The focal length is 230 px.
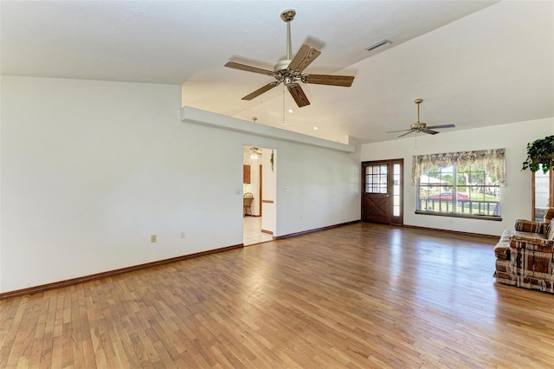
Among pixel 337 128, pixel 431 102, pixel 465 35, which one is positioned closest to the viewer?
pixel 465 35

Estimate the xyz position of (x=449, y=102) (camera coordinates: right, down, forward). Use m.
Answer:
(3.67, -1.74, 4.98)

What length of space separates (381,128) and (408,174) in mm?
1773

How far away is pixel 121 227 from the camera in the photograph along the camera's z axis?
364 cm

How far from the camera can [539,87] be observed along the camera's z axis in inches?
165

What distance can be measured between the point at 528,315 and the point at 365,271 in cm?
173

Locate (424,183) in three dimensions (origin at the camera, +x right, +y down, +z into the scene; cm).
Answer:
(446, -4, 709)

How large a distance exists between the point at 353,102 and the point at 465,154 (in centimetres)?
344

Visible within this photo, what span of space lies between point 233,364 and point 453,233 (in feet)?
22.6

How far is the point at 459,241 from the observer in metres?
5.53

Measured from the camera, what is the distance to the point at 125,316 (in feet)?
7.98

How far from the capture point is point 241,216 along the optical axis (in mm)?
5086

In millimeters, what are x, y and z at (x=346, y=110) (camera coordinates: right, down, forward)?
(1803, -1915, 6066)

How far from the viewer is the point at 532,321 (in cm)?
231

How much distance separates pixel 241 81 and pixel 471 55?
144 inches

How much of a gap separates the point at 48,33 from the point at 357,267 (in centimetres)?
472

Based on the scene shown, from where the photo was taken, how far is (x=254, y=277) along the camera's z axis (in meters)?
3.42

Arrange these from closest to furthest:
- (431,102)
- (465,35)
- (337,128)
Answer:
1. (465,35)
2. (431,102)
3. (337,128)

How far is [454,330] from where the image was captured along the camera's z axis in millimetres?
2174

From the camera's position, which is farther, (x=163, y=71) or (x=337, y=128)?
(x=337, y=128)

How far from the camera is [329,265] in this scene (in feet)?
13.0

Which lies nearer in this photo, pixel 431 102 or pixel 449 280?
pixel 449 280
